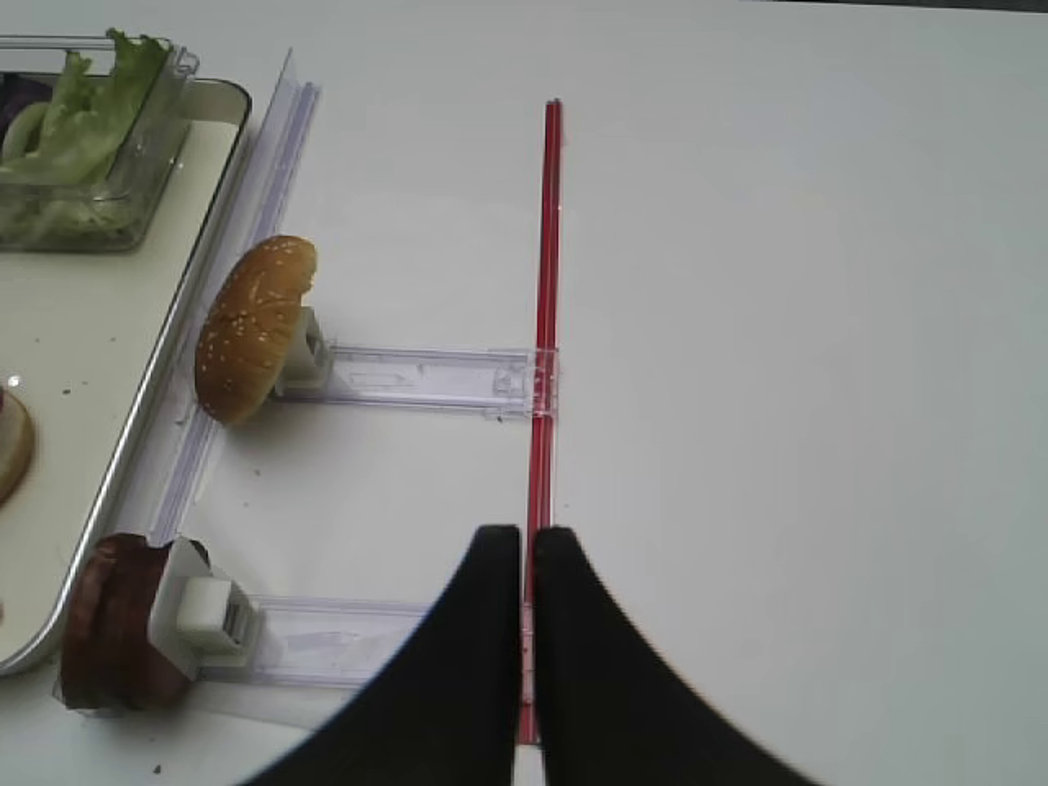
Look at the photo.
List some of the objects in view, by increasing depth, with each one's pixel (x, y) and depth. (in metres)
clear plastic strip: [313, 642]; 0.329 m
red strip: [539, 513]; 0.365 m
clear plastic strip: [498, 383]; 0.405 m
metal tray: [89, 343]; 0.411 m
clear plastic container: [113, 212]; 0.430 m
green lettuce: [85, 121]; 0.440 m
clear plastic strip: [256, 213]; 0.468 m

